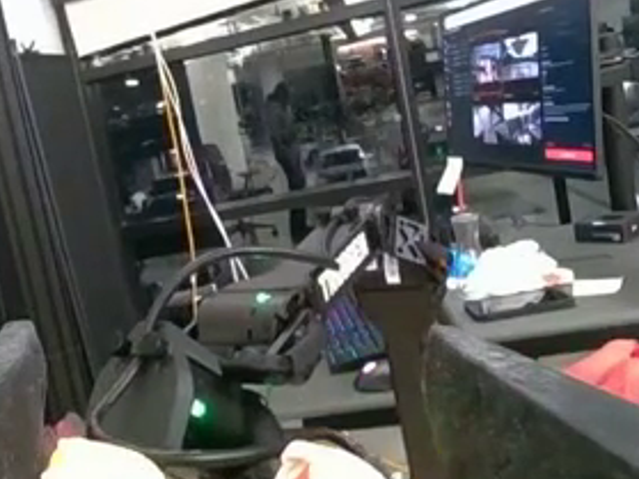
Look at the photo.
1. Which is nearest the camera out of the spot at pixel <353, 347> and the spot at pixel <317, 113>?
The spot at pixel <353, 347>
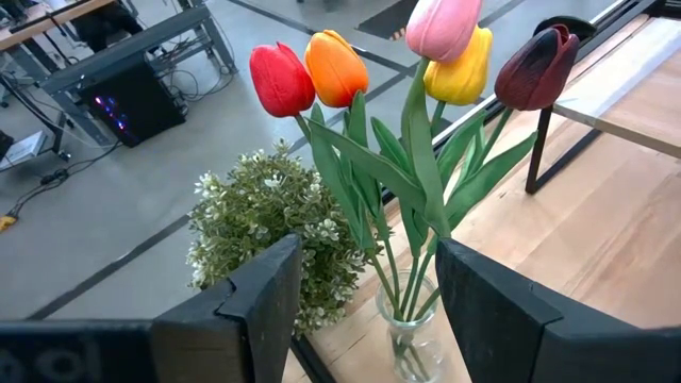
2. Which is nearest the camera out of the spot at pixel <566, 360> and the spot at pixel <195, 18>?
The spot at pixel <566, 360>
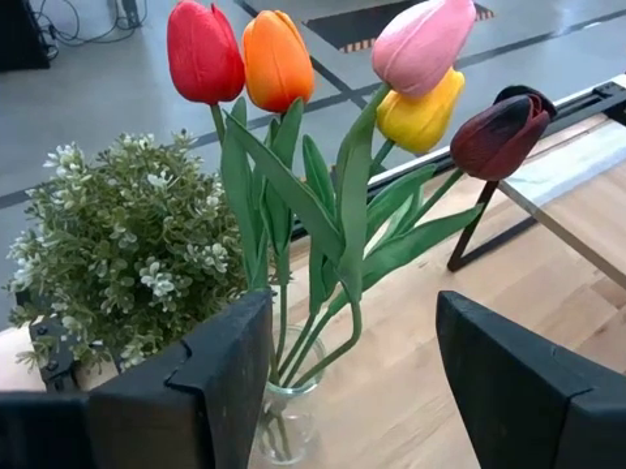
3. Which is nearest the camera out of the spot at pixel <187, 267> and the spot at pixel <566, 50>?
The spot at pixel <187, 267>
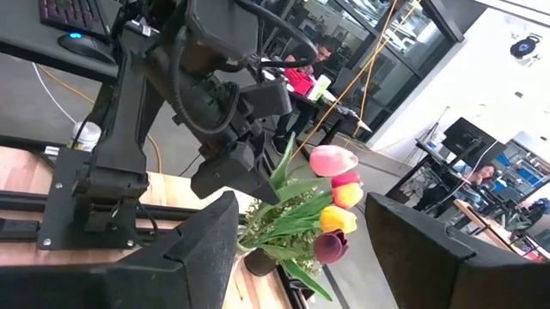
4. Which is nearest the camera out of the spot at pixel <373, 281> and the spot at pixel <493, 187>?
The spot at pixel <373, 281>
